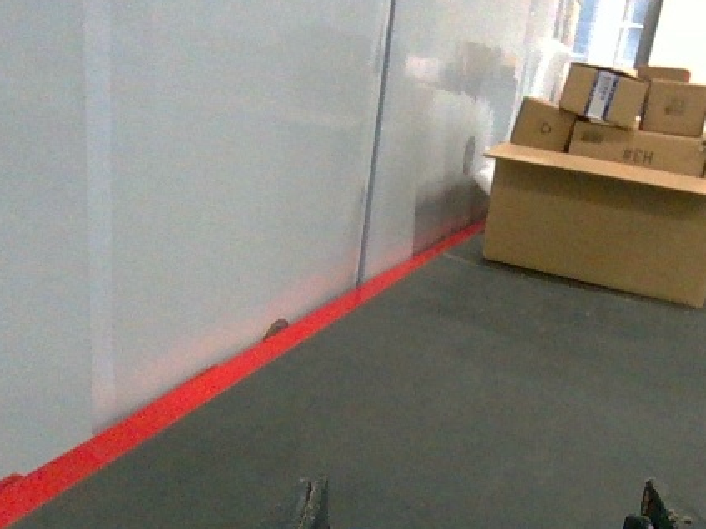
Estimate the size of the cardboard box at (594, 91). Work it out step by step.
Physical size ≈ 15.5 cm
Edges: (564, 83), (641, 105)
Size in the image = sqrt((641 - 564)^2 + (105 - 83)^2) = 80 px
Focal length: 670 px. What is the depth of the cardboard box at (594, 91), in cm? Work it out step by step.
Distance from the camera = focal length * physical size / size in the image = 670 * 15.5 / 80 = 129.8 cm
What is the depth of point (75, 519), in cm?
50.0
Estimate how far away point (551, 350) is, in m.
0.996
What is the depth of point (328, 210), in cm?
101.0
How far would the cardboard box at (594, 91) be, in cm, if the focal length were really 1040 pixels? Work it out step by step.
Distance from the camera = focal length * physical size / size in the image = 1040 * 15.5 / 80 = 201.5 cm
